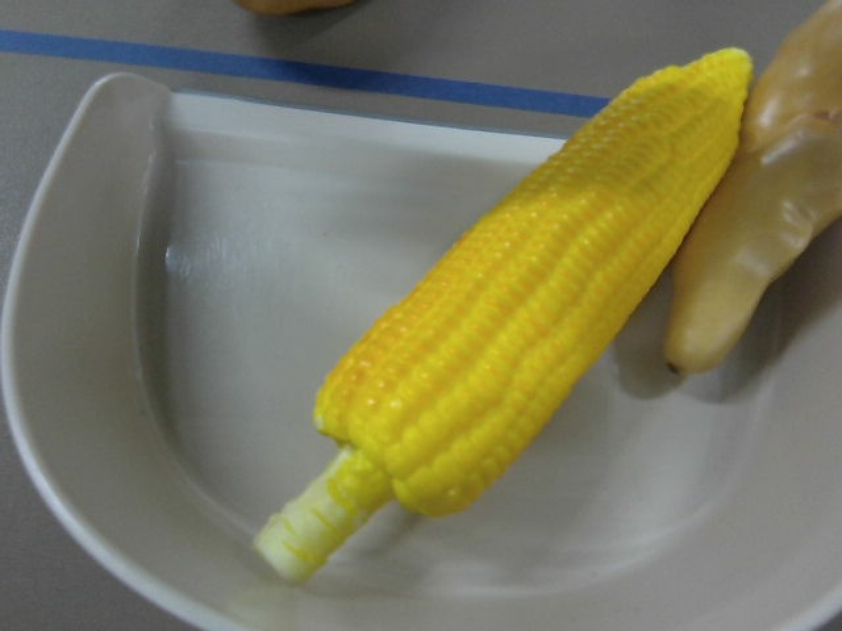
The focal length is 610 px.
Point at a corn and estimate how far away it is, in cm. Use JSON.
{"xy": [454, 380], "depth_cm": 13.7}
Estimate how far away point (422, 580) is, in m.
0.167
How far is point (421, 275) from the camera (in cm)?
20.1
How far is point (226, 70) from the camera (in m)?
0.227
